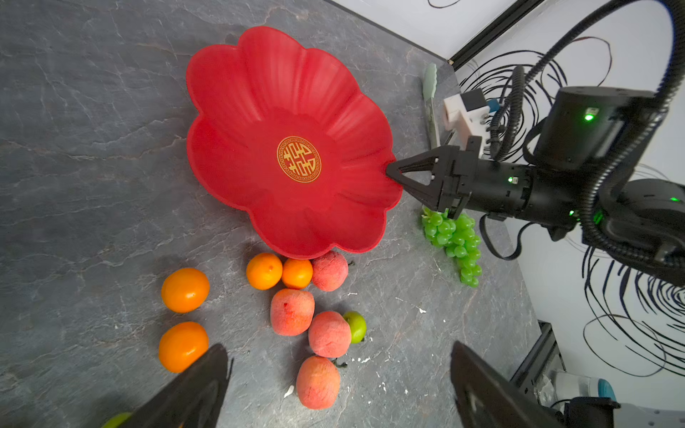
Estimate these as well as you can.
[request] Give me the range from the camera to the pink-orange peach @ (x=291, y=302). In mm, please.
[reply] Approximately 220 millimeters
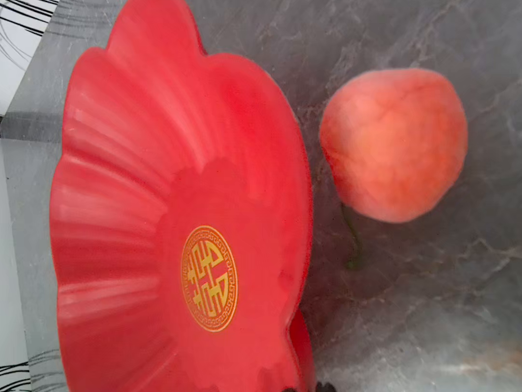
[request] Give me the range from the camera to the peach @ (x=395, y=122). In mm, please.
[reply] Approximately 84 millimeters
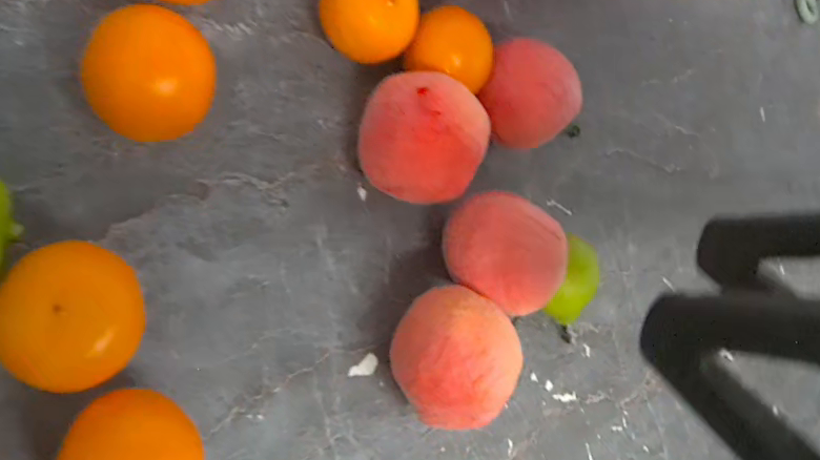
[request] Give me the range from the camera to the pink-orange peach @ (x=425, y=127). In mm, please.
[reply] Approximately 220 millimeters
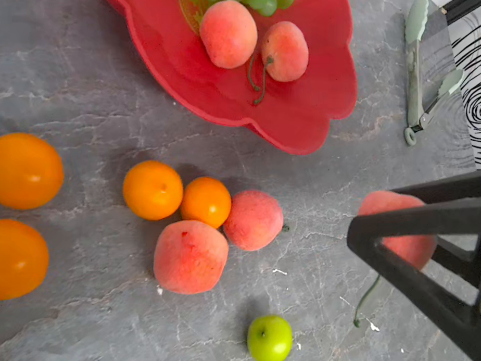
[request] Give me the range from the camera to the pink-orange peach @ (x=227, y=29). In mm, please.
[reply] Approximately 243 millimeters
